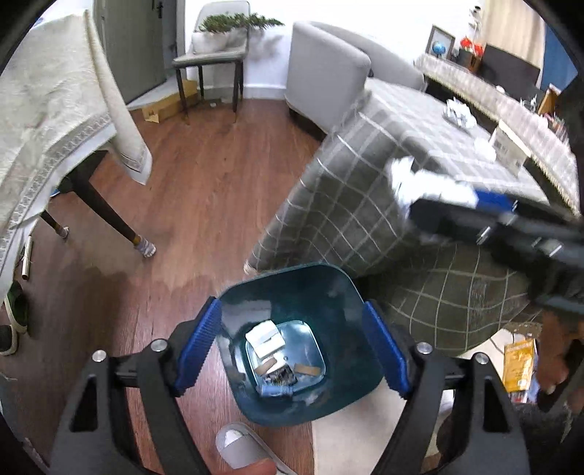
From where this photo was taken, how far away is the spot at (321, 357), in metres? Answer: 0.509
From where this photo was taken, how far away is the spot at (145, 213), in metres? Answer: 0.717
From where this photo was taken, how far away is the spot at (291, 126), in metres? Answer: 1.169
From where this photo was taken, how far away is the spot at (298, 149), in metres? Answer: 1.035
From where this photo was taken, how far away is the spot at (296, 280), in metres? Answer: 0.383
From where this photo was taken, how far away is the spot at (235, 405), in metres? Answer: 0.433
